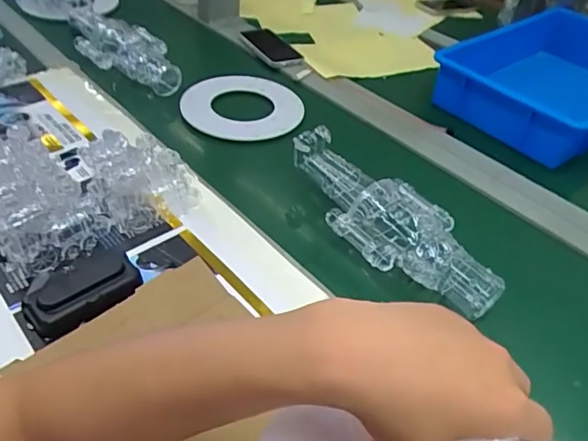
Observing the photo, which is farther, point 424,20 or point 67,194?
point 424,20

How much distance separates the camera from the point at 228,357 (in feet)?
0.89

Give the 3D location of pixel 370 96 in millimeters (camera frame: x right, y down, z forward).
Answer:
(135, -218, 866)

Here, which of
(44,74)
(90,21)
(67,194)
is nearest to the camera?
(67,194)

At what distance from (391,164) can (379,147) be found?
0.05m

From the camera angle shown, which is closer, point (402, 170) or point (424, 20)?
point (402, 170)

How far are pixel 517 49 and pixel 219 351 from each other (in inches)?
37.27

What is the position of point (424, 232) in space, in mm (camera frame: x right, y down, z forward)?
(144, 13, 540)

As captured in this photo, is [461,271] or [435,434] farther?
[461,271]

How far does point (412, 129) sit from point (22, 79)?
24.68 inches

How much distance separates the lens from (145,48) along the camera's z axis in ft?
2.74

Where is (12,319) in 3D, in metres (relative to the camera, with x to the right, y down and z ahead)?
(-0.268, 0.095, 0.469)

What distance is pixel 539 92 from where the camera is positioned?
1007 mm

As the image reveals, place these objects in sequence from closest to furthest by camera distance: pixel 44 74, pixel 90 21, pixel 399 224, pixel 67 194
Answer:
pixel 67 194 < pixel 399 224 < pixel 44 74 < pixel 90 21

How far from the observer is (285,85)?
875 mm

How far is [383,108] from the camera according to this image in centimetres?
84.0

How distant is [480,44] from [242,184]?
47.9cm

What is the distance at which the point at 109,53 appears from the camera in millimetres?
839

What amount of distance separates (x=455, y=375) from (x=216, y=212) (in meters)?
0.41

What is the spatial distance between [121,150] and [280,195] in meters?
0.31

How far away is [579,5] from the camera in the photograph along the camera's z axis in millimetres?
1028

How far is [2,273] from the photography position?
19.72 inches

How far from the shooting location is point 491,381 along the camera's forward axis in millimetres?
253
